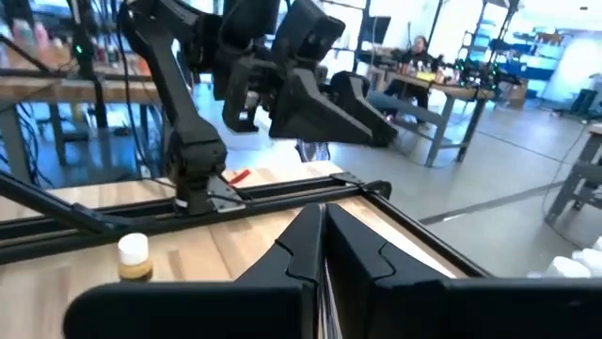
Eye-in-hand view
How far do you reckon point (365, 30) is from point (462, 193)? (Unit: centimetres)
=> around 235.7 centimetres
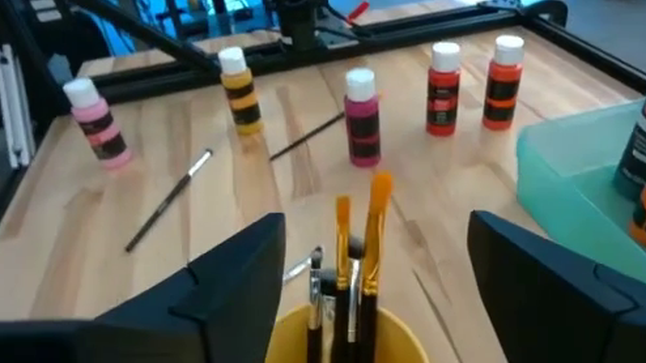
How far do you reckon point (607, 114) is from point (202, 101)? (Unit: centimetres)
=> around 48.1 centimetres
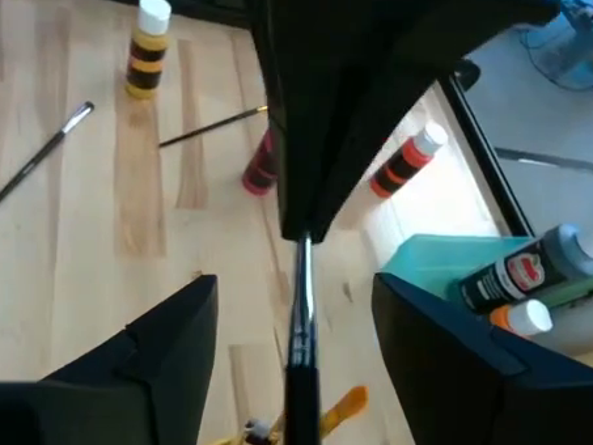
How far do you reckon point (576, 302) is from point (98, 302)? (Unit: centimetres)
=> around 42.1 centimetres
